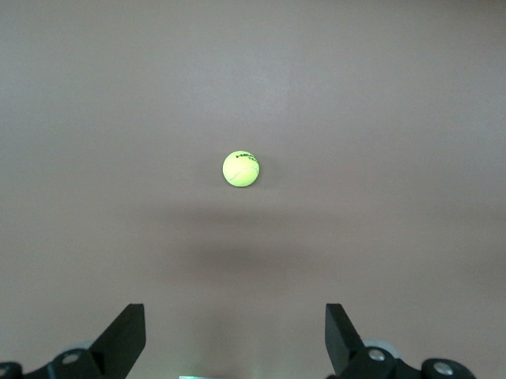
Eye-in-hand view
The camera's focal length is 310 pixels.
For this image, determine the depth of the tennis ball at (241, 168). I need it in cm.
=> Depth: 53.7 centimeters.
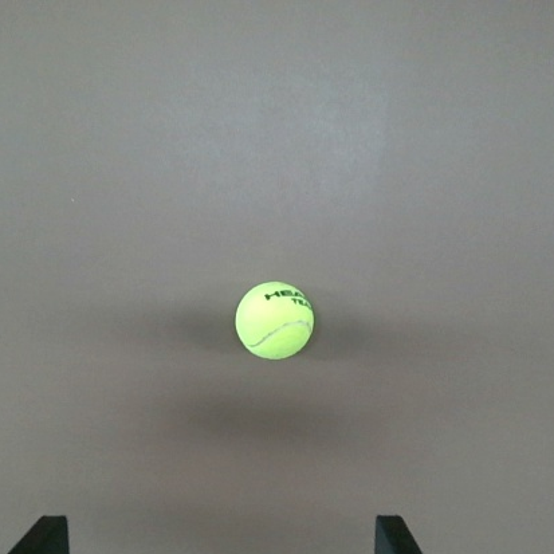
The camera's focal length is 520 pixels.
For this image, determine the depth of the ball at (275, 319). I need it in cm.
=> Depth: 41.8 centimeters.
